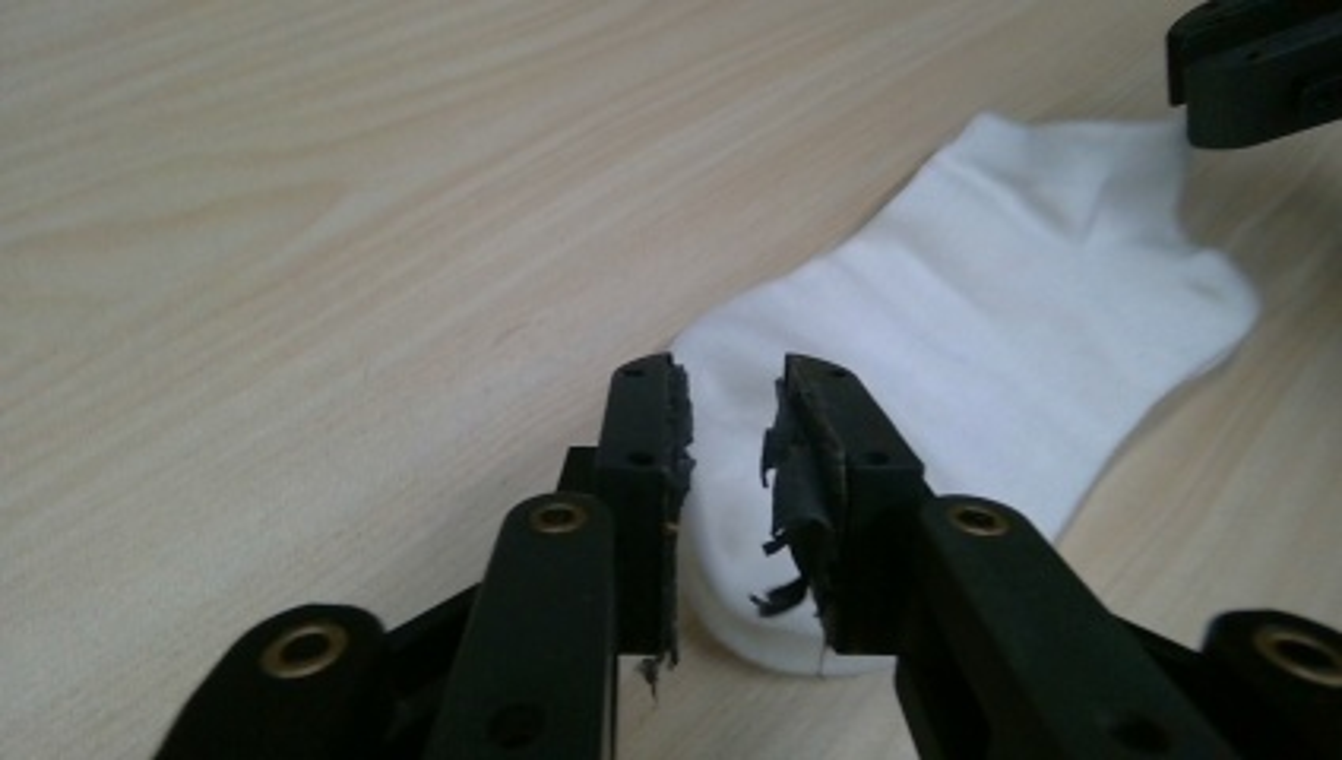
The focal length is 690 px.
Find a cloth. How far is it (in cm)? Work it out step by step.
Location: (1017, 305)
Opposite edges: (845, 241), (1056, 533)
Apparent size = sqrt((1056 - 845)**2 + (533 - 241)**2) = 360 px
True size ~ 8.8 cm
Depth = focal length * true size / apparent size = 690 * 8.8 / 360 = 16.9 cm
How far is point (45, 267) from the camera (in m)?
0.144
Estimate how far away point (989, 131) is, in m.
0.215
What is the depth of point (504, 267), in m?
0.164
